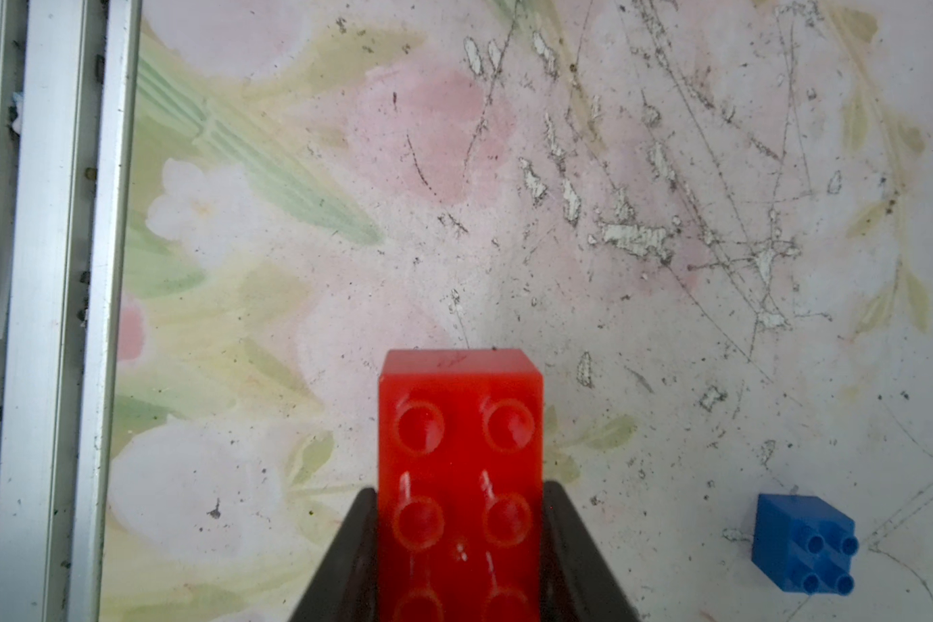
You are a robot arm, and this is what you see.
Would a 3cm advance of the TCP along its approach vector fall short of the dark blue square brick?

Yes.

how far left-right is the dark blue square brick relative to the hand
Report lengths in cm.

15.1cm right.

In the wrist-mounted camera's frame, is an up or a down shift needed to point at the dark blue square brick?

Down.

